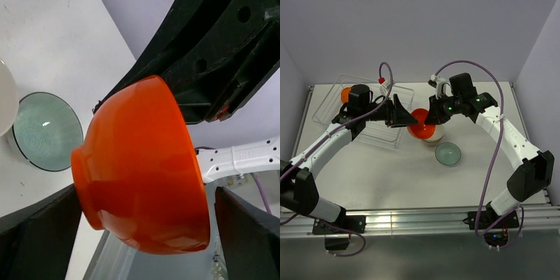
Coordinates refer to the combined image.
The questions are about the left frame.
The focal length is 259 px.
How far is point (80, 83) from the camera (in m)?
0.502
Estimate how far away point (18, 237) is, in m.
0.080
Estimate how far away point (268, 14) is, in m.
0.116
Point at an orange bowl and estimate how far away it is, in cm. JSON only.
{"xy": [140, 171], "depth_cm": 11.5}
